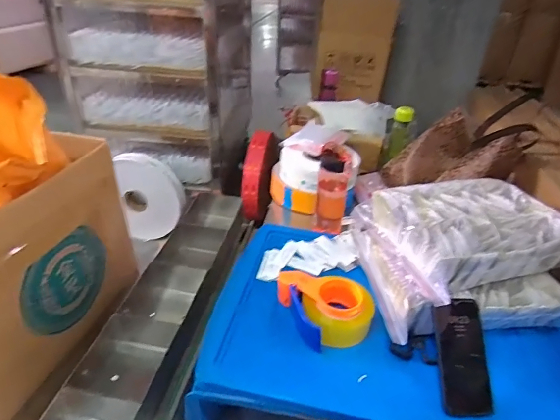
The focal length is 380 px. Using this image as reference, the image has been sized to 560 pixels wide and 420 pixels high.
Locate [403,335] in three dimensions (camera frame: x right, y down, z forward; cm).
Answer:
(19.5, 19.8, 59.7)

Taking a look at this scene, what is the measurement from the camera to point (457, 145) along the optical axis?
1.011 meters

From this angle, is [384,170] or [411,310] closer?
[411,310]

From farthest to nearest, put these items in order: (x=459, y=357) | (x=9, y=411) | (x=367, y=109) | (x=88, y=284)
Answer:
1. (x=367, y=109)
2. (x=88, y=284)
3. (x=9, y=411)
4. (x=459, y=357)

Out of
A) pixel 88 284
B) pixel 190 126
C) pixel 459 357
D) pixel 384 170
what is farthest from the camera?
pixel 190 126

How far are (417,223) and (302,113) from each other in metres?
0.898

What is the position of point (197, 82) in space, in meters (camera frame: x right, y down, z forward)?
(-0.290, -0.446, 1.352)

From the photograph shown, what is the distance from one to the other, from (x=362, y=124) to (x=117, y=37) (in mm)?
900

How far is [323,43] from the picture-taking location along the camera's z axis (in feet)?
5.489

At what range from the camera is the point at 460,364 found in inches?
22.69

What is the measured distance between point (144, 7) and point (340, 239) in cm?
110.1

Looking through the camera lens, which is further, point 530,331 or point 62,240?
point 62,240

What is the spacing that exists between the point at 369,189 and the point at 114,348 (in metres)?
0.764

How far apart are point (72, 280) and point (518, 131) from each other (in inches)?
46.77

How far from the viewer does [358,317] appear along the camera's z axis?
0.651 metres

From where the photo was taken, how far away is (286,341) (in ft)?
2.168

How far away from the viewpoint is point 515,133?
1058mm

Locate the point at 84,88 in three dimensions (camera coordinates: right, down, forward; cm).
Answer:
(-72.1, -44.6, 143.3)

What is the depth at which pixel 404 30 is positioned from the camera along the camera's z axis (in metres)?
1.751

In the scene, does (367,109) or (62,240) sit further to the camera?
(367,109)

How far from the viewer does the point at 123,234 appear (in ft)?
3.264

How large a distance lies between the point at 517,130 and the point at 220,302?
91.8 cm

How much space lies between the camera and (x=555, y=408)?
57.6 centimetres
